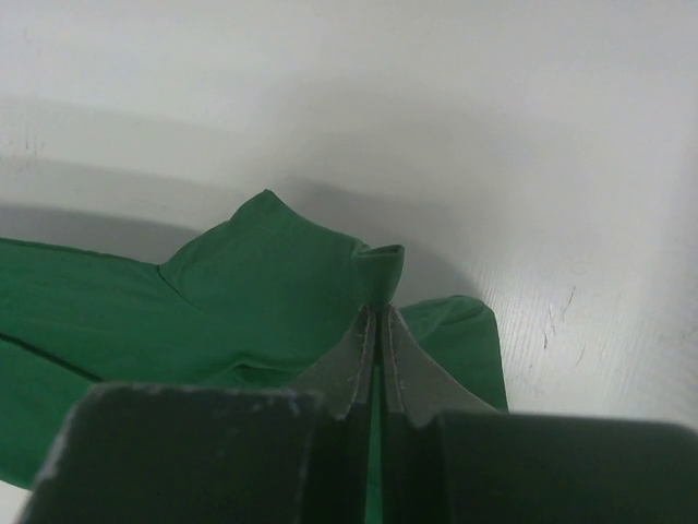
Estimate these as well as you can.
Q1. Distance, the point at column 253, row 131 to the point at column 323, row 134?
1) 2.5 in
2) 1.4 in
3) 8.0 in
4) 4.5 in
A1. 1) 2.5 in

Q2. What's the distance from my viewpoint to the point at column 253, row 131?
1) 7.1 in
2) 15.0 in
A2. 2) 15.0 in

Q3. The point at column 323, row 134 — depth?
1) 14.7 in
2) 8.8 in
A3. 1) 14.7 in

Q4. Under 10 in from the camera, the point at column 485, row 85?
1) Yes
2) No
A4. 2) No

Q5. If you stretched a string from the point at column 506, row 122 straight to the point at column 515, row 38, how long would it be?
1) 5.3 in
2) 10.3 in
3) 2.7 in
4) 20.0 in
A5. 3) 2.7 in

